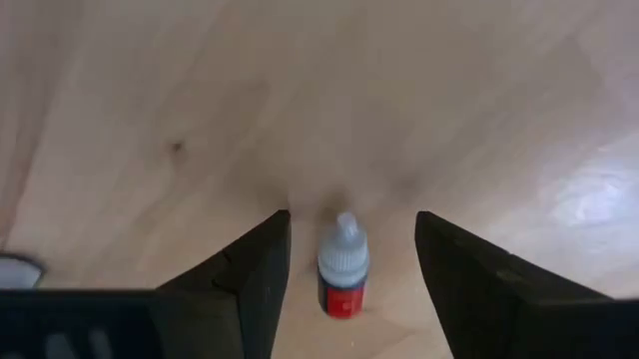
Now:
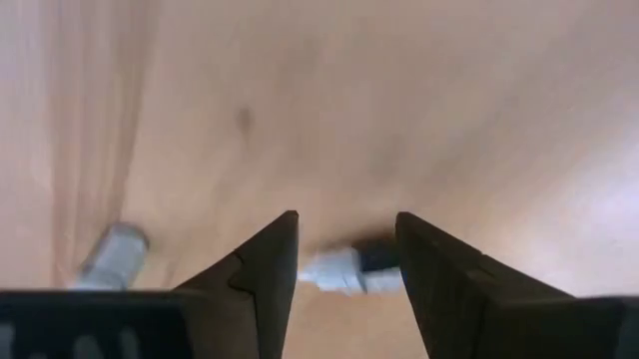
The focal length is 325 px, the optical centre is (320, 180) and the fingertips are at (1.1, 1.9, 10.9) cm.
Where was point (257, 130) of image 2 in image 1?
[190, 160]
